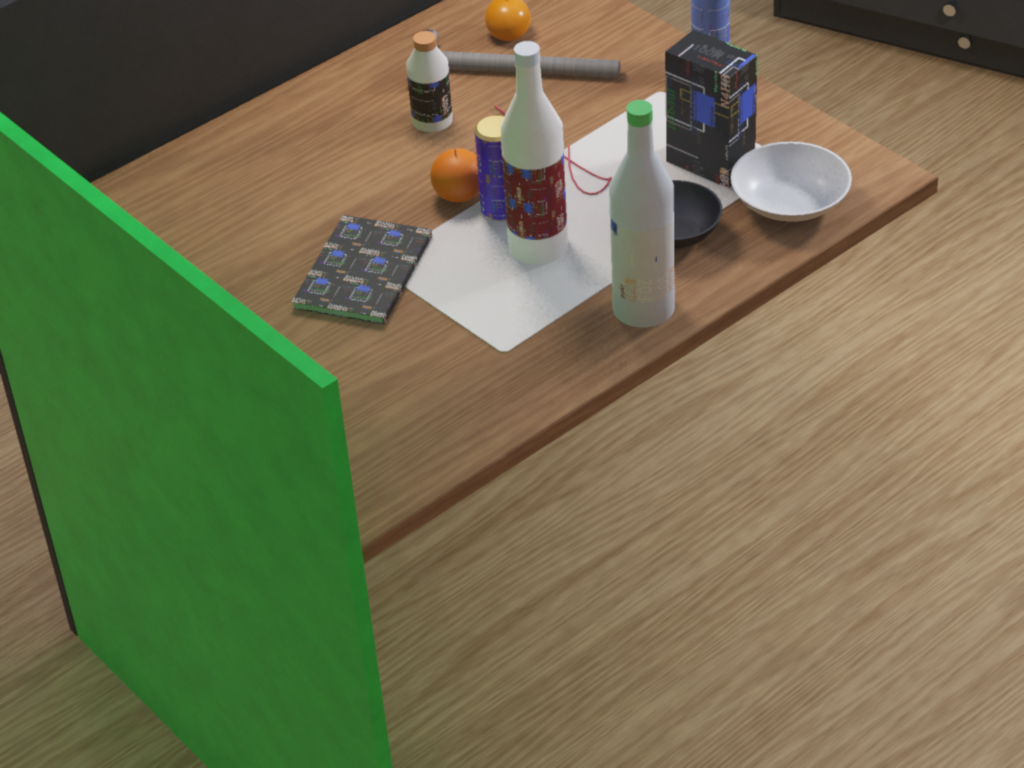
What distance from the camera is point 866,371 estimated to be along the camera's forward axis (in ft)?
12.832

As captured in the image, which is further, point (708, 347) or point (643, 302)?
point (708, 347)

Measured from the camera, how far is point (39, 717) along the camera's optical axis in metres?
3.450

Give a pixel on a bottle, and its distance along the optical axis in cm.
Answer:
(429, 85), 309.9 cm

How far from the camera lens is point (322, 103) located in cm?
321.3

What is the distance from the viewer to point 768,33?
466.4 cm

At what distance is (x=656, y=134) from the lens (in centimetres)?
311.6

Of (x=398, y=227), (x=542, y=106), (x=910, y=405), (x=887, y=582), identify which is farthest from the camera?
(x=910, y=405)

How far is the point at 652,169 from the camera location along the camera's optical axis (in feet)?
8.840

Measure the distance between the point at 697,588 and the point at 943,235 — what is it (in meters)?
0.965

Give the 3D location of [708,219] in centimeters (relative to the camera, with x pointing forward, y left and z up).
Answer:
(295.3, -25.0, 20.9)

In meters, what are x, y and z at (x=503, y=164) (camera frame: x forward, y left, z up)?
(2.856, 0.010, 0.270)

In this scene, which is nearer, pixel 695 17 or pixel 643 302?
pixel 643 302

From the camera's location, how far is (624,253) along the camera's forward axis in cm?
276.1

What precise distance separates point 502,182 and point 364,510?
0.538 m

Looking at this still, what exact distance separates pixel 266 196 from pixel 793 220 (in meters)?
0.694

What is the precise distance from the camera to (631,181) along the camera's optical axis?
2698mm

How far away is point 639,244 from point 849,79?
6.263 feet

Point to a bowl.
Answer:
(791, 180)
